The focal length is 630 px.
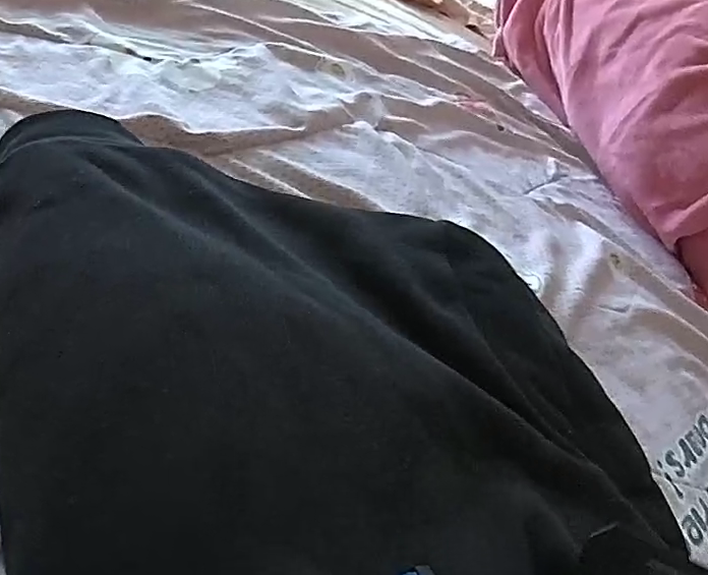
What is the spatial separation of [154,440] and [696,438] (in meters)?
0.33

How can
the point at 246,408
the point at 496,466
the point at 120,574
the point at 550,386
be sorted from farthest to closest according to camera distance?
the point at 550,386 > the point at 496,466 > the point at 246,408 > the point at 120,574

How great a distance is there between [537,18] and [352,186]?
51.6 centimetres

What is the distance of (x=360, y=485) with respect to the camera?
0.434 feet

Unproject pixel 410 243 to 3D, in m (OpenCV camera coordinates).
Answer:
(0.022, -0.017, 0.242)

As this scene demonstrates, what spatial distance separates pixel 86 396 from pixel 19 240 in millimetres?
66

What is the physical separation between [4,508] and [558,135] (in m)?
0.64

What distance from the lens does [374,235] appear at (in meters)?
0.23

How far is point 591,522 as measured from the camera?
6.51 inches

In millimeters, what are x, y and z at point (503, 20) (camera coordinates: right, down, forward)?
(215, -358, 775)

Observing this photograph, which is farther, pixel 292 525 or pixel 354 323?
pixel 354 323

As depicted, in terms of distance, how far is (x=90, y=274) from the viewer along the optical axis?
0.15 meters

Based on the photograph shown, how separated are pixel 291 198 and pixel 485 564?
148 millimetres

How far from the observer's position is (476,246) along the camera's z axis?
0.830 ft

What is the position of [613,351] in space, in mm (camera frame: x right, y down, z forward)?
(156, 30, 349)

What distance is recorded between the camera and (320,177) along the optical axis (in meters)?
0.34

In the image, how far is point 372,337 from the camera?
0.564 ft

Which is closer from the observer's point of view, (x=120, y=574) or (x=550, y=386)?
(x=120, y=574)

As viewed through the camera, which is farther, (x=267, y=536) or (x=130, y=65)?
(x=130, y=65)

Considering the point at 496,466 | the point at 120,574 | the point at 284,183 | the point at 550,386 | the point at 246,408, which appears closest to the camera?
the point at 120,574

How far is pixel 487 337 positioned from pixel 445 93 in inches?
15.60

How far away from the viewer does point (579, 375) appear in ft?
0.72

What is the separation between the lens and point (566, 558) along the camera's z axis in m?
0.15
